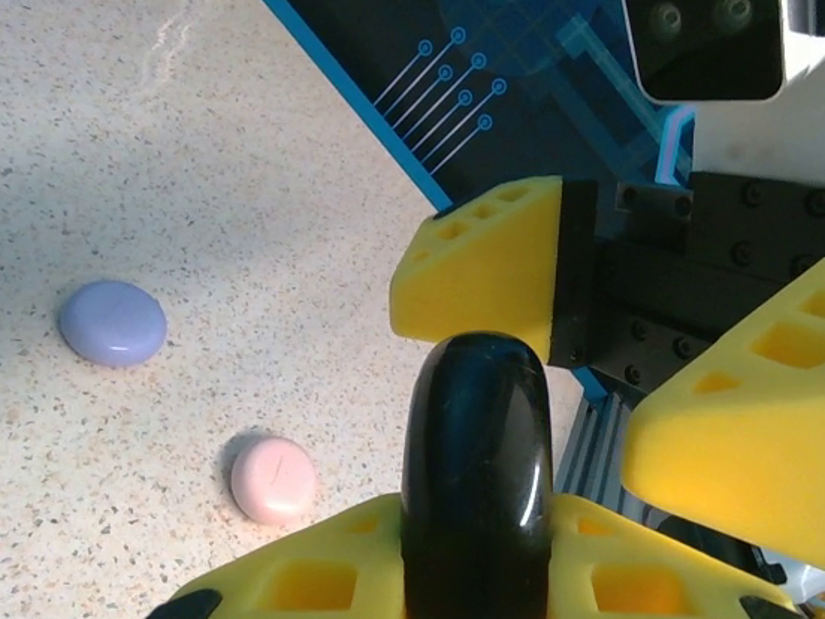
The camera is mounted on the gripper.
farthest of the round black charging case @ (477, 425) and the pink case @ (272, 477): The pink case
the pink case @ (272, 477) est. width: 4.9 centimeters
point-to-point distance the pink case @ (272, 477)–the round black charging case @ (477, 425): 27.5 centimeters
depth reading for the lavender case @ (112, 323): 29.6 centimeters
